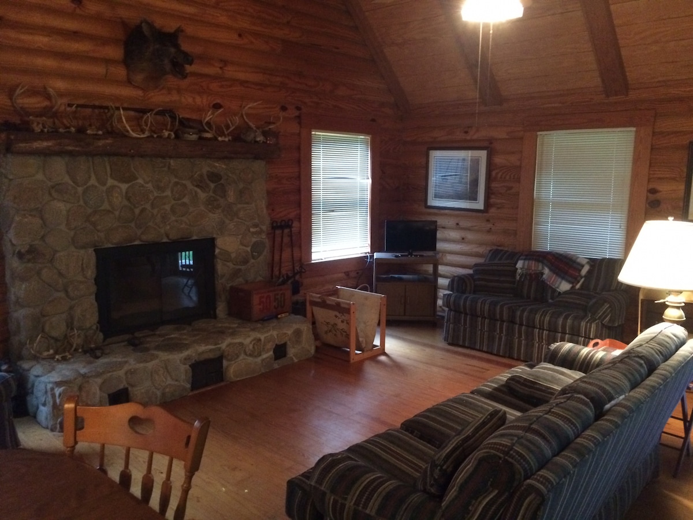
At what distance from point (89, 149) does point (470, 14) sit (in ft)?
8.88

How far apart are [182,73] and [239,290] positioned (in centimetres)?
177

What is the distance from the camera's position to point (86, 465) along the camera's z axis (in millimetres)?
1669

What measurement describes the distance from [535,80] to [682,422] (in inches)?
126

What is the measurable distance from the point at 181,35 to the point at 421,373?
3245 millimetres

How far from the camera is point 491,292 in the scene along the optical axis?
17.9 feet

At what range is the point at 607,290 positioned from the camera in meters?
5.05

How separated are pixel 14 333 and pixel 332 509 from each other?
9.38 ft

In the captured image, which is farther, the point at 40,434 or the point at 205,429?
the point at 40,434

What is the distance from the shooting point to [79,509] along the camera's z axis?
1.47 meters

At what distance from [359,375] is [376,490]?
273 centimetres

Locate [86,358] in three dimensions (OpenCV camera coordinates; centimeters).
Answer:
(-174, 66, 394)

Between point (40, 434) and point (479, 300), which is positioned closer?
point (40, 434)

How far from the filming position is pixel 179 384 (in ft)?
13.6

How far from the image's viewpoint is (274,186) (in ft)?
17.7

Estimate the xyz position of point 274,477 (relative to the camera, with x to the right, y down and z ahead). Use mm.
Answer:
(-383, 1158, 3137)

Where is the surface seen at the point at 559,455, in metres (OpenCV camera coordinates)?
(0.64, 0.59, 1.78)

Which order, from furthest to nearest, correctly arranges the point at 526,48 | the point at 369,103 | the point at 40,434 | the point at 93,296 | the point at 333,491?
the point at 369,103
the point at 526,48
the point at 93,296
the point at 40,434
the point at 333,491

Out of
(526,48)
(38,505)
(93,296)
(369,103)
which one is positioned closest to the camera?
(38,505)

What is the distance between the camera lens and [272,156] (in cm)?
512

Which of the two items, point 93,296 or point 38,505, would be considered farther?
point 93,296

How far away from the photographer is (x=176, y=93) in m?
4.56

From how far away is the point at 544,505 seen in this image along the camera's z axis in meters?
1.61
